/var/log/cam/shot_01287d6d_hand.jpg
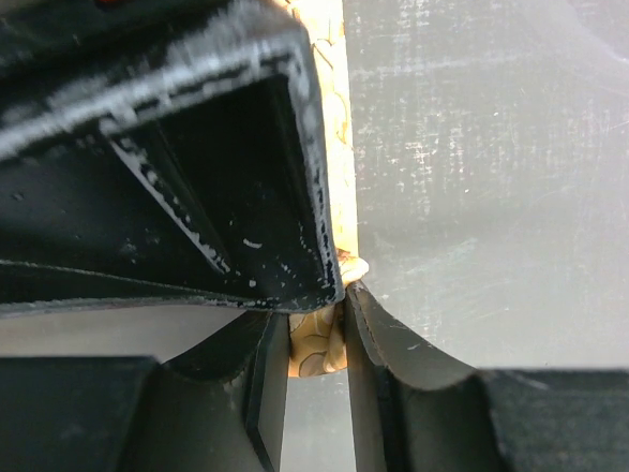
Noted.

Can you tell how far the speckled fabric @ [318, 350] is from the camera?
~141 millimeters

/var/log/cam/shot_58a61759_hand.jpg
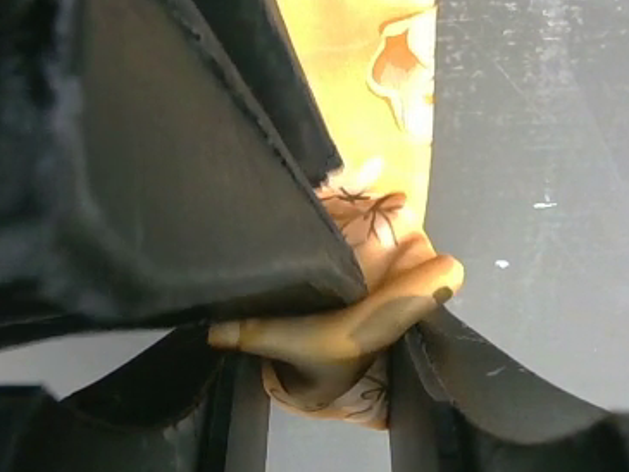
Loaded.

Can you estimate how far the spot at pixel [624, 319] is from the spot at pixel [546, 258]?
~26 millimeters

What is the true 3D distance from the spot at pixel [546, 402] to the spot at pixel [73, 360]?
~122 millimeters

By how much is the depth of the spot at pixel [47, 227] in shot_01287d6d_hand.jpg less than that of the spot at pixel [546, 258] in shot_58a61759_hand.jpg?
84 millimeters

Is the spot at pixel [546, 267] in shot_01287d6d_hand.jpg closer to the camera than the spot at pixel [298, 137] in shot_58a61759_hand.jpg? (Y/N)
N

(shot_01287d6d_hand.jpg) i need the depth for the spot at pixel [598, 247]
~160 millimeters

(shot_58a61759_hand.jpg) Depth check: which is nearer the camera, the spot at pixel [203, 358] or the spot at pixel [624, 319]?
the spot at pixel [203, 358]

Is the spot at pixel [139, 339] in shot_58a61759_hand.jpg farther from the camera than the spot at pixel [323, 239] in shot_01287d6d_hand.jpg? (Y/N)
Y

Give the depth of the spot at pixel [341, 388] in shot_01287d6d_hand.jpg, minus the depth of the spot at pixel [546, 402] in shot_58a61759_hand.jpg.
92 millimeters

